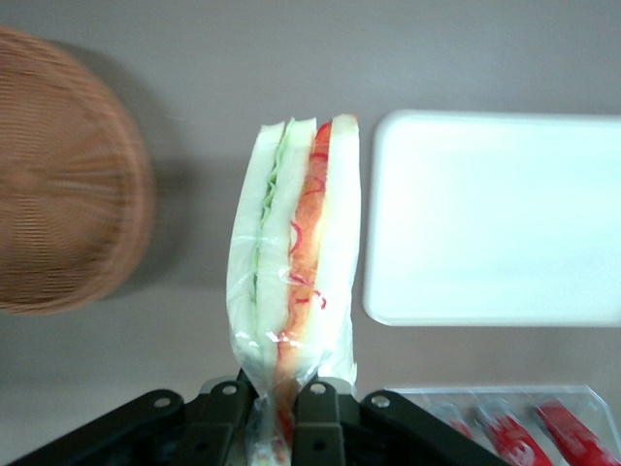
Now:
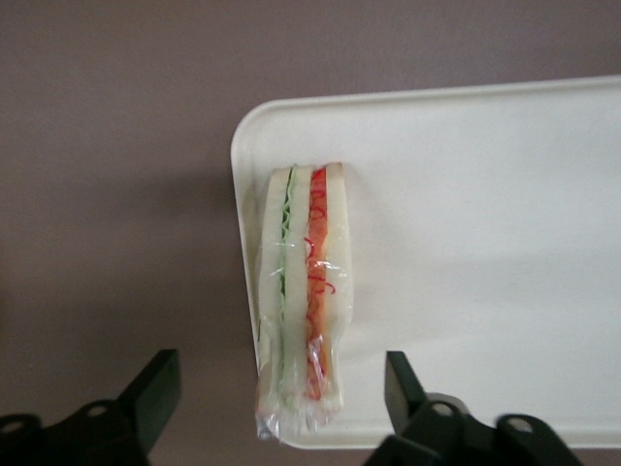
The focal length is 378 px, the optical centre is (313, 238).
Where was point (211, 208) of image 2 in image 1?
hidden
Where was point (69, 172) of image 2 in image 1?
hidden
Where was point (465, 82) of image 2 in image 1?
[505, 106]
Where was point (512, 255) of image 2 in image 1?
[518, 206]
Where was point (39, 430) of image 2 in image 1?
on the gripper
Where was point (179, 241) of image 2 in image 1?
hidden
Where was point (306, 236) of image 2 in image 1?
moved
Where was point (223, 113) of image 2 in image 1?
[370, 110]
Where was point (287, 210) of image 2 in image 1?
moved
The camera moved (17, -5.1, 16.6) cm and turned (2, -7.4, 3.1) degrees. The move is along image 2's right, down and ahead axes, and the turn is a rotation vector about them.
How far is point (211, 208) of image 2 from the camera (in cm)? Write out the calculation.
Match in image 1: hidden, so can't triangulate
Depth ≈ 26.6 cm
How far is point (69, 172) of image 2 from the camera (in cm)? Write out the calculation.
Match in image 1: hidden, so can't triangulate
Depth ≈ 26.6 cm
